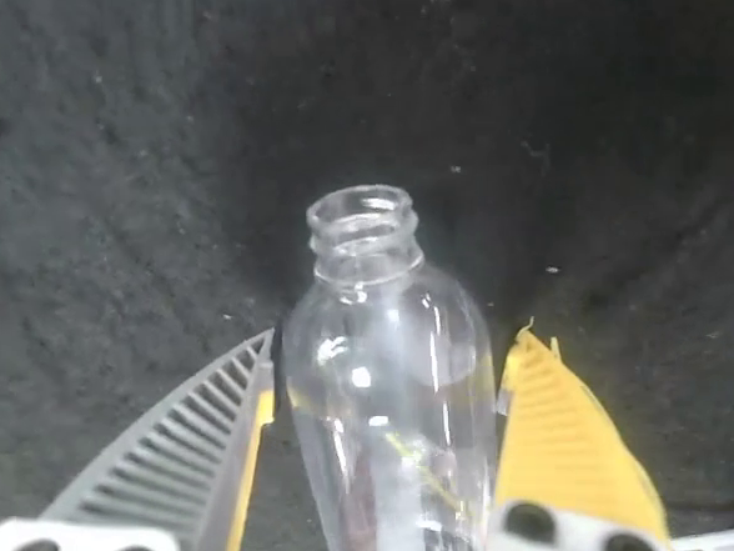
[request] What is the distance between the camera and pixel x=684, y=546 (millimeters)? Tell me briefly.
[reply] The depth is 169 millimeters.
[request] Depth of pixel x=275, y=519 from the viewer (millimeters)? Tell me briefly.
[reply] Depth: 164 millimeters.
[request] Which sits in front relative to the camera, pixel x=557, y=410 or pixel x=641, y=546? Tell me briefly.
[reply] That would be pixel x=641, y=546.
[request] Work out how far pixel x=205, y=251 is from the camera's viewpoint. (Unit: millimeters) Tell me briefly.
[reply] I'd estimate 127 millimeters.
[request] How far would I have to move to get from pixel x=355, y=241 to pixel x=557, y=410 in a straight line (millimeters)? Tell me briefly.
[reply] Around 48 millimeters, point to point.
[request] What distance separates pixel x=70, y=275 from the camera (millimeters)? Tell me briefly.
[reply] 127 millimeters from the camera.
